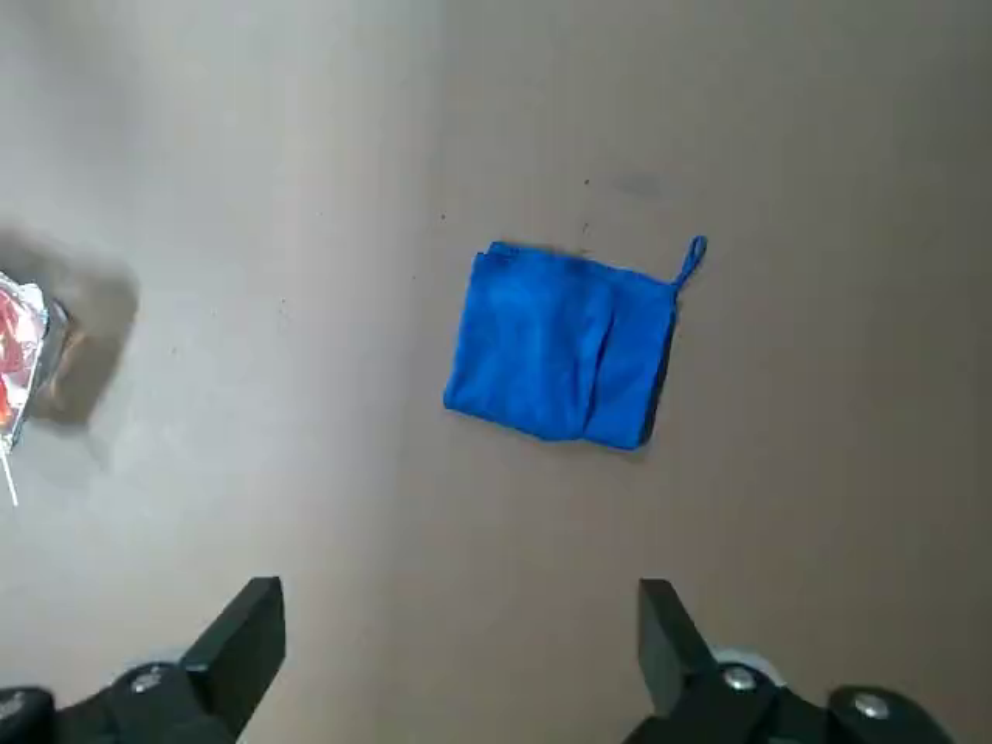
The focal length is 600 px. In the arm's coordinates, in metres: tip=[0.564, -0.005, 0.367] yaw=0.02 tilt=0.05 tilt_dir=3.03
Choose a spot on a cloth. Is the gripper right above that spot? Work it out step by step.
Cloth: pixel (563, 334)
Going straight down, the gripper lands at: (508, 394)
Error right in the picture ≈ 0.045 m
Error up in the picture ≈ 0.050 m
Picture right, in the arm's axes = (cos(yaw), sin(yaw)) = (cos(0.02), sin(0.02)) = (1.000, 0.020)
Picture up, in the arm's axes = (-sin(yaw), cos(yaw)) = (-0.020, 1.000)
Move = error right × picture right + error up × picture up = 0.045 × (1.000, 0.020) + 0.050 × (-0.020, 1.000) = (0.044, 0.051) m
Goal = tip + move = (0.564, -0.005) + (0.044, 0.051) = (0.608, 0.046) m
Distance to move = √(0.044² + 0.051²) = 0.067 m
Lined up (within 0.02 m)? 0.067 ≥ 0.02, so no
